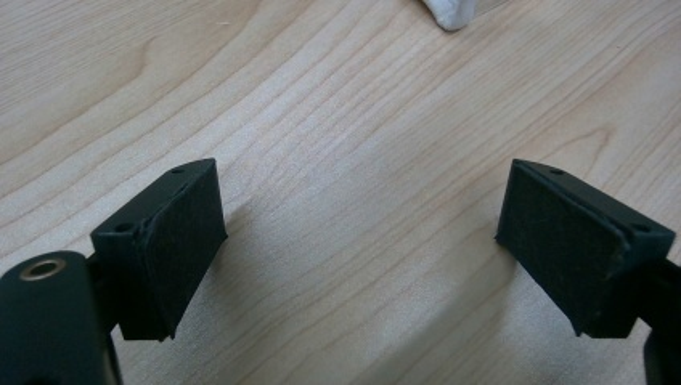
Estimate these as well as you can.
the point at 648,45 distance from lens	0.138m
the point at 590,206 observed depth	0.070m
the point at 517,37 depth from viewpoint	0.139m
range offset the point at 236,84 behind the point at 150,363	0.035m
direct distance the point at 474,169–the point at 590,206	0.048m
